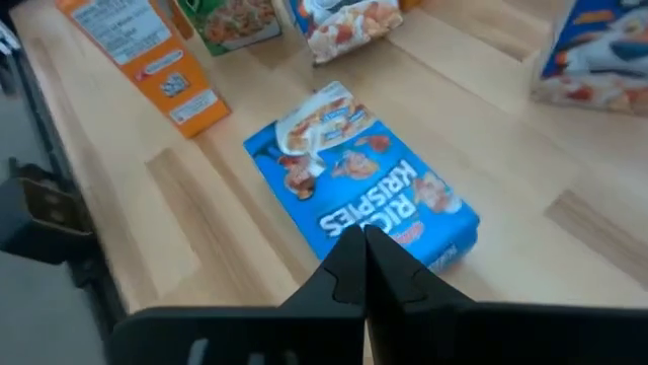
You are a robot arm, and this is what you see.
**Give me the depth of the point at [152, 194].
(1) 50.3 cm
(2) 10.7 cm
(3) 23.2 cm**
3

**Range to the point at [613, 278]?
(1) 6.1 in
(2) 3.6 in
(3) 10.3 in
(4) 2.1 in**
1

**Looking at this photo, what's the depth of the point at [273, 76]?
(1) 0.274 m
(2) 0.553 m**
1

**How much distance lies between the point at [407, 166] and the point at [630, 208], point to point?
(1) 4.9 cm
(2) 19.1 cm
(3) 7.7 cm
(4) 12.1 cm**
4

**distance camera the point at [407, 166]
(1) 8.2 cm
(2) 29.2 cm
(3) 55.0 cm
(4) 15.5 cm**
4

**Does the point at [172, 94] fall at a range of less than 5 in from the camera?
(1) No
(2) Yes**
1

